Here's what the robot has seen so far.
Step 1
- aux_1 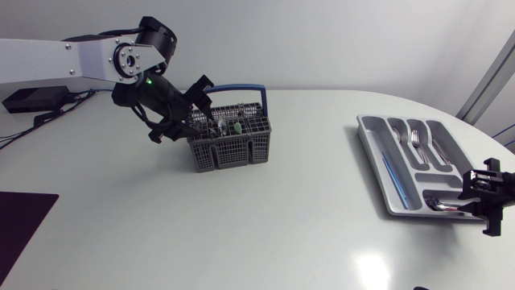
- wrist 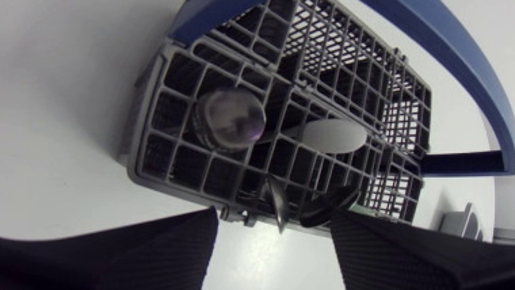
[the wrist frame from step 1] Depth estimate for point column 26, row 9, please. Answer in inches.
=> About 7.1 inches.
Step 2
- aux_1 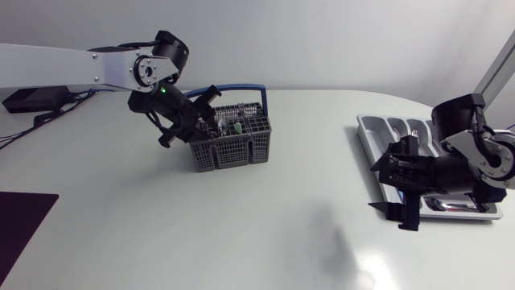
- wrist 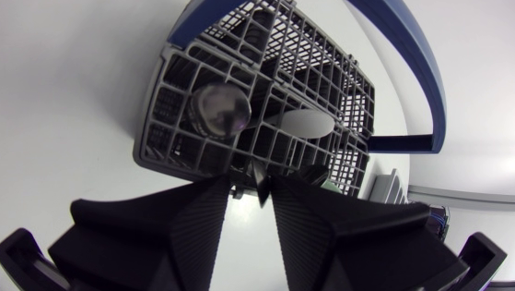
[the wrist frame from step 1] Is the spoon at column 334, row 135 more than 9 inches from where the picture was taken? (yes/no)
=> No.
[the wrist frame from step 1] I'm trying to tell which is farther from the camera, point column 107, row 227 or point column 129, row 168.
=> Point column 107, row 227.
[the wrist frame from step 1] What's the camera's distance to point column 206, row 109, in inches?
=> About 5.1 inches.
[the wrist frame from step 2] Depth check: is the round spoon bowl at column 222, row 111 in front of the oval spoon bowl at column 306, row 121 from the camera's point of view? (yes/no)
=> Yes.
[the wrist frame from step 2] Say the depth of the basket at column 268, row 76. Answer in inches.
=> About 5.1 inches.
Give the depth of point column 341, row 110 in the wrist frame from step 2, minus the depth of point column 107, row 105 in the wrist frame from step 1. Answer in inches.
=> -1.7 inches.
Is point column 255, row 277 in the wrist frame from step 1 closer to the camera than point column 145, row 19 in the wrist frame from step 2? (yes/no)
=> No.
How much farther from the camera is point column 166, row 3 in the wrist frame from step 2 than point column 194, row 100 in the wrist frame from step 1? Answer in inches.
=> 2.1 inches.
